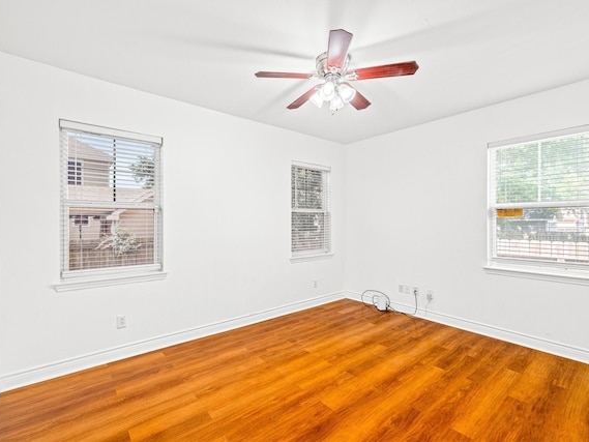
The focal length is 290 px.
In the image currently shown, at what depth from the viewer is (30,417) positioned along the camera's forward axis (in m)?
1.82

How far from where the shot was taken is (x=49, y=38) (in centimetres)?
194

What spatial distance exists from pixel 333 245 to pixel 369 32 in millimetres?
3165

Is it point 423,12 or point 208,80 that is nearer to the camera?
point 423,12

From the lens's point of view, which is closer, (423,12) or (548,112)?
(423,12)

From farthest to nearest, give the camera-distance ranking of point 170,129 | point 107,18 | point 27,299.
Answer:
point 170,129 > point 27,299 > point 107,18

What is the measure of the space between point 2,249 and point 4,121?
0.96 metres

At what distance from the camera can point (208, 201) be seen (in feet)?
10.5

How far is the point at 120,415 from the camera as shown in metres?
1.86

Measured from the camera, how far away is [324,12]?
1.76m

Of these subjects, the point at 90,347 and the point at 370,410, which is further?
the point at 90,347

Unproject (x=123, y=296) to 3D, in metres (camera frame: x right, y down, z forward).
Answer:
(-1.61, 0.71, 2.64)

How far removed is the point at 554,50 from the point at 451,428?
278 centimetres

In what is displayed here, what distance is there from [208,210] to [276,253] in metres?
1.13

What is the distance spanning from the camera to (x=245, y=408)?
77.7 inches

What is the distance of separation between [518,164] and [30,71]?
460 cm

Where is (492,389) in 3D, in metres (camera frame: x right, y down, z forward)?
(1.50, 1.29, 2.26)

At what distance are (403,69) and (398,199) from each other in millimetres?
2492

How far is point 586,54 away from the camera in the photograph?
2321 mm

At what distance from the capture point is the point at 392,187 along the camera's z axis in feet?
13.8

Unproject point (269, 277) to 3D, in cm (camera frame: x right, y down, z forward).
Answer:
(-34, 75, 379)

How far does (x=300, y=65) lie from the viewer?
7.73ft

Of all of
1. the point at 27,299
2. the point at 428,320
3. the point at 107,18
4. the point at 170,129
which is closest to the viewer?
the point at 107,18
